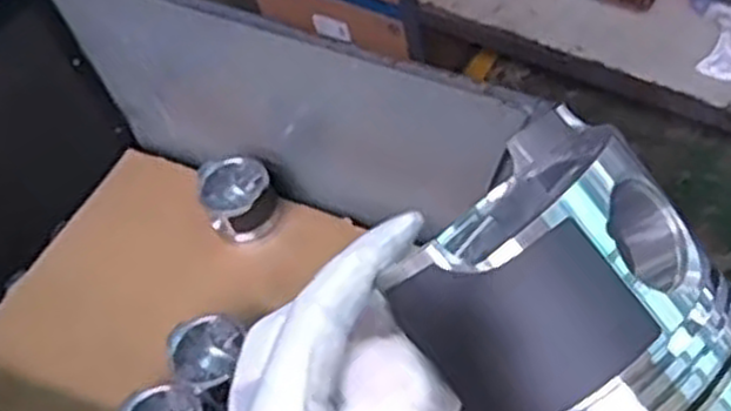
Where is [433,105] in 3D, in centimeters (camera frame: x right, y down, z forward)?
(7.9, -11.7, 101.4)

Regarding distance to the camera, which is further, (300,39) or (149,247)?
(149,247)

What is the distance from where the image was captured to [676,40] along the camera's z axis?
135.7cm

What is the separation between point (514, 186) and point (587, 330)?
0.280ft

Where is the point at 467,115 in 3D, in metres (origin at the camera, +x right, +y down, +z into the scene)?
(0.117, -0.103, 1.000)

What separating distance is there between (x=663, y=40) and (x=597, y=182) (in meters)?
1.19

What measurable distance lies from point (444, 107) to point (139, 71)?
1.668 feet

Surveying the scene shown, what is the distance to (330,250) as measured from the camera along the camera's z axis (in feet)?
4.43

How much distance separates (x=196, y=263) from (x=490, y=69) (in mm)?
816

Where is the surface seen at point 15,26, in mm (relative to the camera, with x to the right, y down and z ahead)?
(-455, -243, 1274)

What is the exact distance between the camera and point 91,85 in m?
1.40

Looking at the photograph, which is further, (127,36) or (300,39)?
(127,36)

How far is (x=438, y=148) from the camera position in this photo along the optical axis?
41.65 inches

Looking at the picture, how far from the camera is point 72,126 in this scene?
1462mm

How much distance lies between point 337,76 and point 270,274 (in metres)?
0.39

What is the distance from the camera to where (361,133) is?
116.7 cm

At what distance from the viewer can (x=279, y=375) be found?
0.26 m

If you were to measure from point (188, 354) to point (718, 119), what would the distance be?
83.7 centimetres

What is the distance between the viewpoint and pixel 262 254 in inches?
53.59

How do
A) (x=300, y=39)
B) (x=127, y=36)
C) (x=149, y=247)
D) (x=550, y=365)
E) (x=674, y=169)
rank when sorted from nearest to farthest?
(x=550, y=365)
(x=300, y=39)
(x=127, y=36)
(x=149, y=247)
(x=674, y=169)

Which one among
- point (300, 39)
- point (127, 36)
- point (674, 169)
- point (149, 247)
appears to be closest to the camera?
point (300, 39)

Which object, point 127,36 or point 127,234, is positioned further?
point 127,234

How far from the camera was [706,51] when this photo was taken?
133.4 centimetres
